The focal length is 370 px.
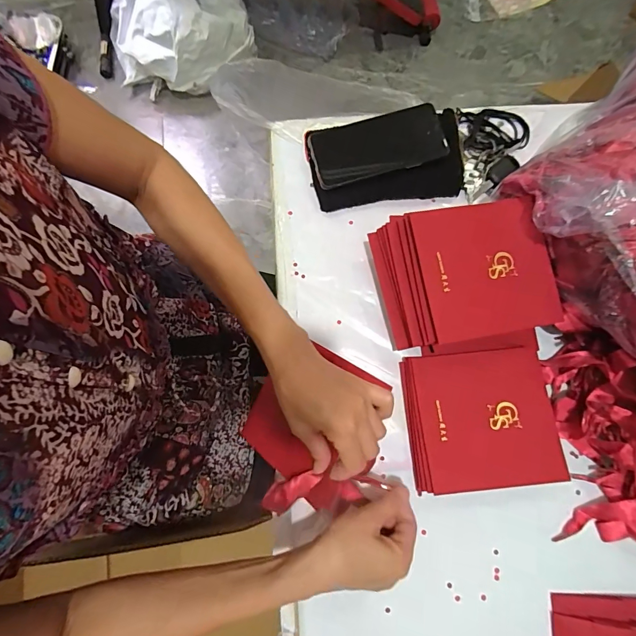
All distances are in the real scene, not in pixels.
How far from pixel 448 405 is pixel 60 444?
0.345 metres

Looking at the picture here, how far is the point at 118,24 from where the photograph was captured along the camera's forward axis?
1311 mm

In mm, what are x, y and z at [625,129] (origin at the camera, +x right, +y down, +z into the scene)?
(279, -172, 339)

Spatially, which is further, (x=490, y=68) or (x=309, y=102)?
(x=490, y=68)

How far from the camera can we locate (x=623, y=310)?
356mm

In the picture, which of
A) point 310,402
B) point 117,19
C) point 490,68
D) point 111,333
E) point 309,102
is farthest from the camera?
point 490,68

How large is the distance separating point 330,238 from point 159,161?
21.8cm

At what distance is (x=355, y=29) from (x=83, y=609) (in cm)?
193.2

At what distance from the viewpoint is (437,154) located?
1.492 feet

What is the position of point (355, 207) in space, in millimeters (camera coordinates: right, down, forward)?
(48, -143, 480)

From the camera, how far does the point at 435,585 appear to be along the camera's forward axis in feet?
1.297

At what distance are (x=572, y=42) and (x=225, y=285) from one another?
5.858 feet

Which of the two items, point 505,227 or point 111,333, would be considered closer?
point 111,333

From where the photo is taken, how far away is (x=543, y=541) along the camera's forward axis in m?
0.405

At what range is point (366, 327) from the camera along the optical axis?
0.453 meters

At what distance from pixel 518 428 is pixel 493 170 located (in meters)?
0.322

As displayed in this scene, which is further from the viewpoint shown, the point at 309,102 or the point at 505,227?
the point at 309,102

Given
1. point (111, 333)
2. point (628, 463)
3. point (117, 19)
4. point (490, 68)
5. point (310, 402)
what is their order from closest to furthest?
point (111, 333), point (310, 402), point (628, 463), point (117, 19), point (490, 68)

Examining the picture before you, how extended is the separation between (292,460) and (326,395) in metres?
0.123

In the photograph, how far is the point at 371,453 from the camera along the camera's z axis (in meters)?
0.339

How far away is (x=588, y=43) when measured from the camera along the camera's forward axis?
1386 millimetres

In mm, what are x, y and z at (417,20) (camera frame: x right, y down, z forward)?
(367, -1102, 1375)

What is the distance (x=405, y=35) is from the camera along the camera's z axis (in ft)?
4.782
